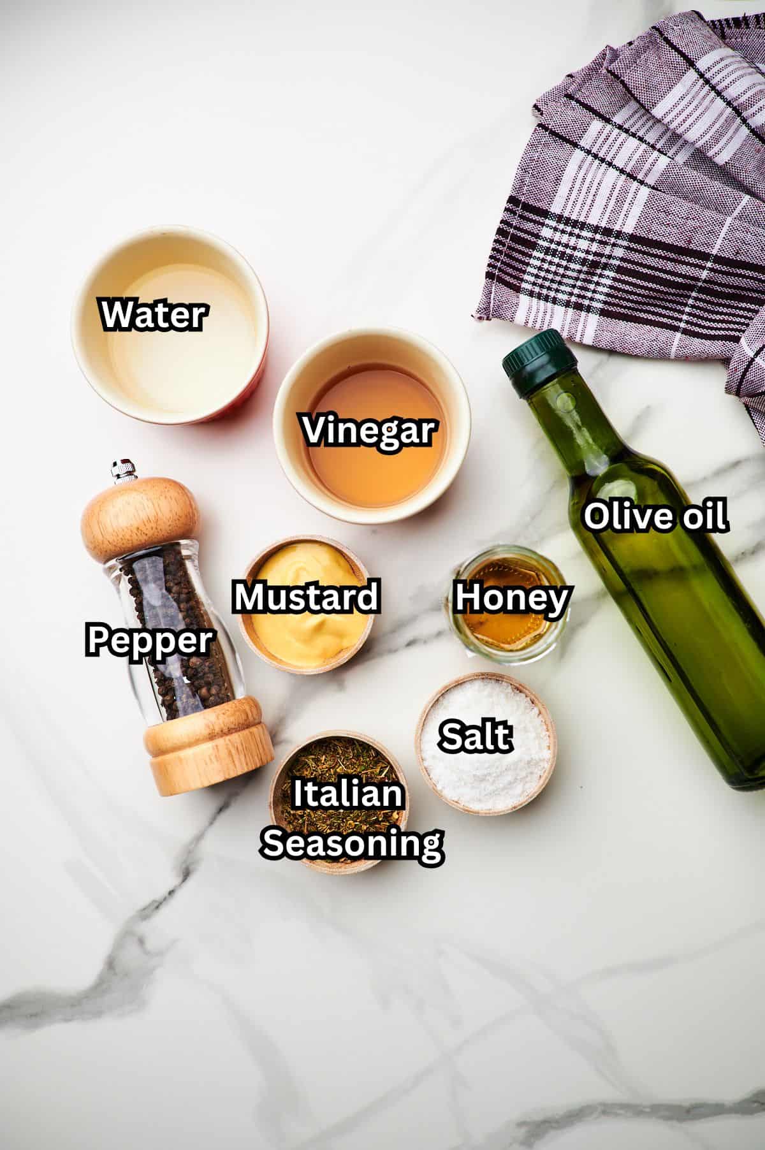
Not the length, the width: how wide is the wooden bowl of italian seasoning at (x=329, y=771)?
about 2.6in
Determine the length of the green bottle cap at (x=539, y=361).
about 1.1in
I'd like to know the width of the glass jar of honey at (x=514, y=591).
about 2.3in
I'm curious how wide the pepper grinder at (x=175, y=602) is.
about 1.9in
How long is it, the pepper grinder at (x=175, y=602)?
about 6.1in
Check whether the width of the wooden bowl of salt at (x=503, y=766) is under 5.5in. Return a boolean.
true
